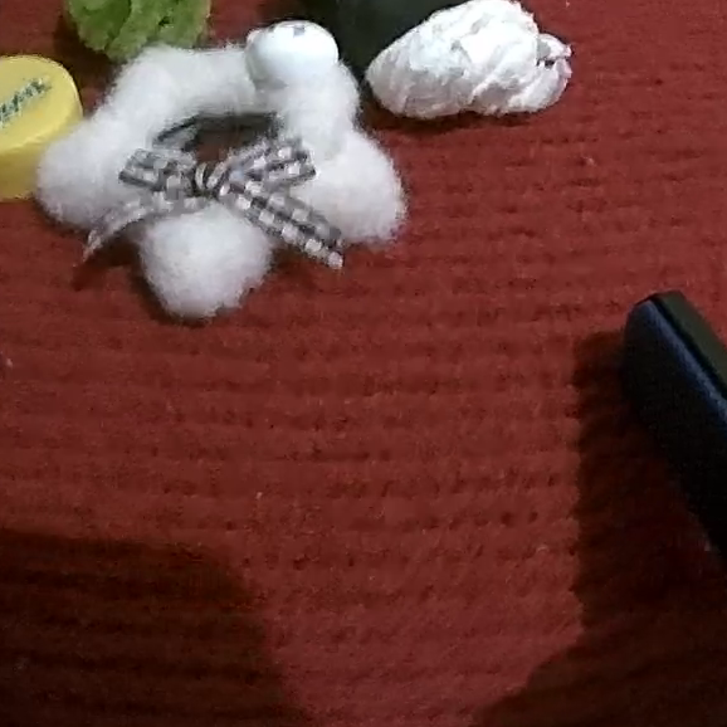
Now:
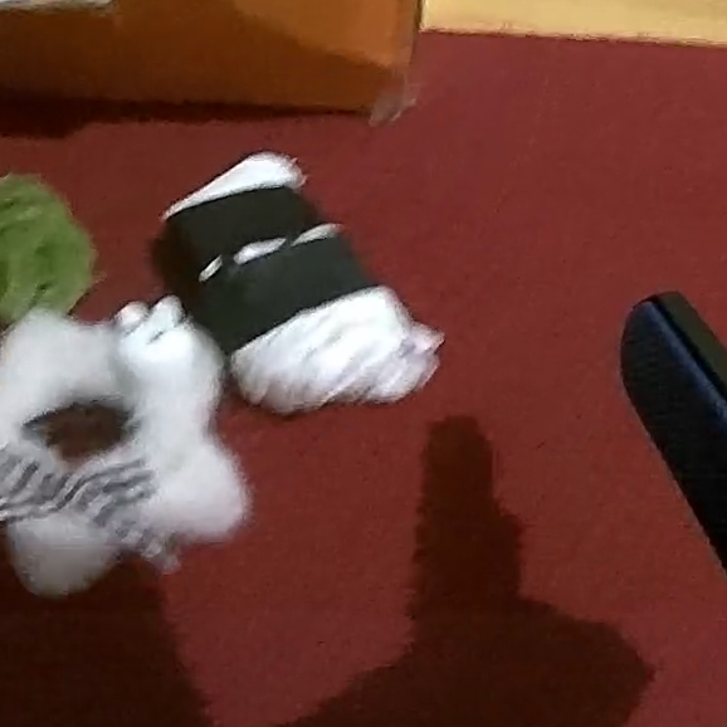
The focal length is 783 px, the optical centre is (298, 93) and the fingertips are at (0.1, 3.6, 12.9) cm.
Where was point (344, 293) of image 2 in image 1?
out of view
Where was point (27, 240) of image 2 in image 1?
out of view
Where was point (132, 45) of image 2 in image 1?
out of view
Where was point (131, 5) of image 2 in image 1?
out of view
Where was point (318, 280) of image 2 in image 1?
out of view
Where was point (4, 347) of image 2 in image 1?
[122, 77]
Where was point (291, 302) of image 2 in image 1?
[425, 7]
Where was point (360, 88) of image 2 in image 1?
out of view
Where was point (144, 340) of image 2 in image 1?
[284, 35]
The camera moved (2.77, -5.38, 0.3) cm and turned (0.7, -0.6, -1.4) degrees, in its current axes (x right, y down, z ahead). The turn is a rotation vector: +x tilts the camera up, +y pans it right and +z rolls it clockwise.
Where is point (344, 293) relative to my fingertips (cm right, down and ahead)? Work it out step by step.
Same point in image 1: out of view, so can't triangulate
Depth by eye: about 15.2 cm
Right of the camera = (x - centre x) * depth / focal length = (344 - 298) * 15.2 / 783 = 0.9 cm
Down from the camera = (y - centre y) * depth / focal length = (293 - 93) * 15.2 / 783 = 3.9 cm
From the fingertips = (right, down, depth) - fingertips = (0.9, 3.9, 15.2) - (0.1, 3.6, 12.9) = (0.8, 0.3, 2.3) cm
If I closed now, would that point be between the fingertips? no
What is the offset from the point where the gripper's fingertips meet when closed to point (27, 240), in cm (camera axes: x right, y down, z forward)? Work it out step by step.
Same point in image 1: out of view, so can't triangulate
Depth by eye: about 15.7 cm
Right of the camera: about -5.8 cm
Down from the camera: about 3.1 cm
From the fingertips = (right, down, depth) - fingertips = (-5.8, 3.1, 15.7) - (0.1, 3.6, 12.9) = (-5.9, -0.5, 2.8) cm
If I closed now, would that point be between the fingertips? no
